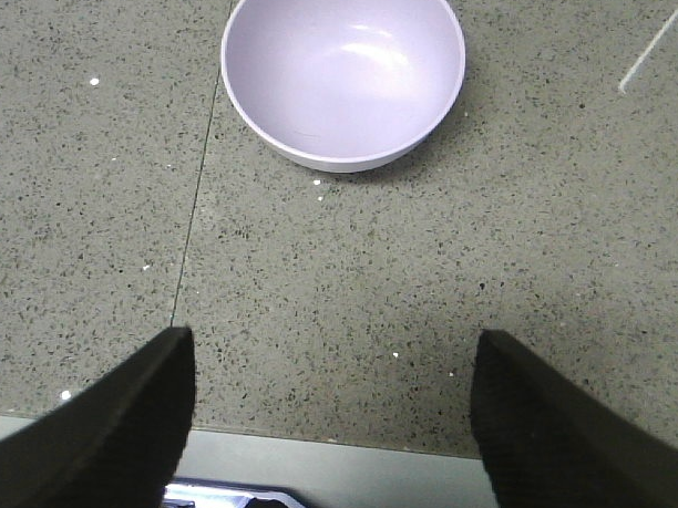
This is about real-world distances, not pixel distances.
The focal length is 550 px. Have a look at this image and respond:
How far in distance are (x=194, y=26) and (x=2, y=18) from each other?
0.439 feet

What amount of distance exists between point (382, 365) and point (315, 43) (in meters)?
0.20

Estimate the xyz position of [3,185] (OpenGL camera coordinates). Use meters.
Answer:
(-0.207, 0.043, -0.340)

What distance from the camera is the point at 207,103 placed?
1.162 feet

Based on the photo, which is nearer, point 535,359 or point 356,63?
point 535,359

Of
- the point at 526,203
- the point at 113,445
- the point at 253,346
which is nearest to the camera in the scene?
the point at 113,445

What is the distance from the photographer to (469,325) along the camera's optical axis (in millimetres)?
314

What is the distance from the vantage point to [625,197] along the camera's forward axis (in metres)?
0.34

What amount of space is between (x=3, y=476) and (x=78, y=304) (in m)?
0.28

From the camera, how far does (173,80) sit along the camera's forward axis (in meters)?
0.36

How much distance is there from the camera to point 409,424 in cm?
30.0

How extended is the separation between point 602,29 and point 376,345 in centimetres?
26.6

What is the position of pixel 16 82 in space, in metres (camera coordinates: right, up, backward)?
(-0.213, 0.114, -0.361)

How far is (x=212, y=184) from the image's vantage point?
33.9cm

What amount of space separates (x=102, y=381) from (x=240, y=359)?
0.727 ft

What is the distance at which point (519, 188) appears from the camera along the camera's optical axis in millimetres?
338

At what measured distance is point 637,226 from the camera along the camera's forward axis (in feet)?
1.08

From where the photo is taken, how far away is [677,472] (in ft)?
0.23

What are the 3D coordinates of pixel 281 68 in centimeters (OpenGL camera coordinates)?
(-3.6, 11.6, -33.8)

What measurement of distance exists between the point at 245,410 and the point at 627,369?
211mm

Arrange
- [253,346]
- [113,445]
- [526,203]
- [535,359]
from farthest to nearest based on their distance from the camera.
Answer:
[526,203] → [253,346] → [535,359] → [113,445]

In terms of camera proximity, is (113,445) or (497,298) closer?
(113,445)
